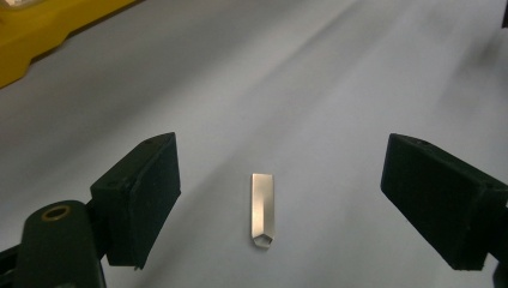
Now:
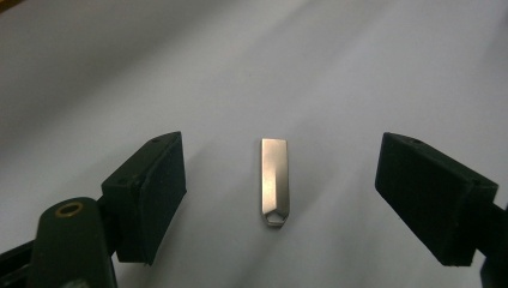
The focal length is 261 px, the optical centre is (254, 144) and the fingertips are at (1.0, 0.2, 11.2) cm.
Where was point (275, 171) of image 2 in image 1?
[263, 201]
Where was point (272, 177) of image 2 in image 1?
[260, 206]
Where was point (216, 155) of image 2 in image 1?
[211, 187]
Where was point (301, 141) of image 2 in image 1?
[285, 175]
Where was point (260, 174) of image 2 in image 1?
[250, 204]
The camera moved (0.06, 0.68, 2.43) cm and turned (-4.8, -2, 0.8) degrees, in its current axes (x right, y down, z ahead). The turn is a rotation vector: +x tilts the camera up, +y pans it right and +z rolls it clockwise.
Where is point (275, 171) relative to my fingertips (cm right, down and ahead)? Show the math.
Same point in image 1: (263, 201)
Lens distortion: small
With the camera's turn undone = (263, 201) rotated by (4.8, 2, -0.8) degrees = (273, 178)
Disparity in y = 178 - 171 = 7 px, too small to triangulate
Depth: about 11.9 cm
Right of the camera = (x - centre x) * depth / focal length = (275 - 254) * 11.9 / 261 = 1.0 cm
Down from the camera = (y - centre y) * depth / focal length = (171 - 144) * 11.9 / 261 = 1.2 cm
From the fingertips = (right, down, depth) - fingertips = (1.0, 1.2, 11.9) - (1.0, 0.2, 11.2) = (0.0, 1.0, 0.7) cm
Between the fingers? maybe
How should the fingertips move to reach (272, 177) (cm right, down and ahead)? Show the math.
Same point in image 1: (260, 206)
Lens distortion: small
With the camera's turn undone = (260, 206) rotated by (4.8, 2, -0.8) degrees = (270, 183)
Disparity in y = 183 - 177 = 6 px, too small to triangulate
Depth: about 11.8 cm
Right of the camera = (x - centre x) * depth / focal length = (272 - 254) * 11.8 / 261 = 0.8 cm
Down from the camera = (y - centre y) * depth / focal length = (177 - 144) * 11.8 / 261 = 1.5 cm
From the fingertips = (right, down, depth) - fingertips = (0.8, 1.5, 11.8) - (1.0, 0.2, 11.2) = (-0.2, 1.3, 0.6) cm
Between the fingers? maybe
